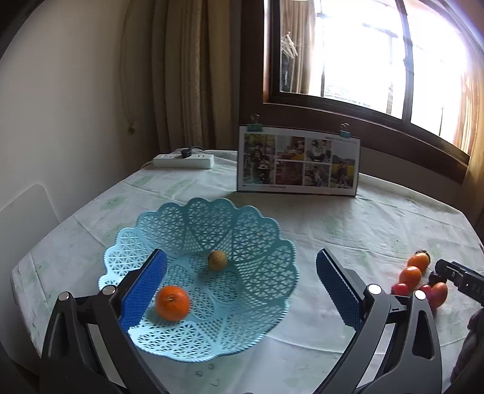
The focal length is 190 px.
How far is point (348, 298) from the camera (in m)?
0.07
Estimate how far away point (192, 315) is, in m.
0.17
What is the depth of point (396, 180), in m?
0.62
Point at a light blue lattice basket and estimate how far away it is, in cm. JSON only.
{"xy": [239, 302], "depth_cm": 18.7}
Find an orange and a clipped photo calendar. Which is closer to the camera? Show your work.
Orange: at (172, 302), depth ≈ 15.3 cm
Clipped photo calendar: at (278, 160), depth ≈ 38.7 cm
Comparison: 15.3 < 38.7
Closer to the camera: orange
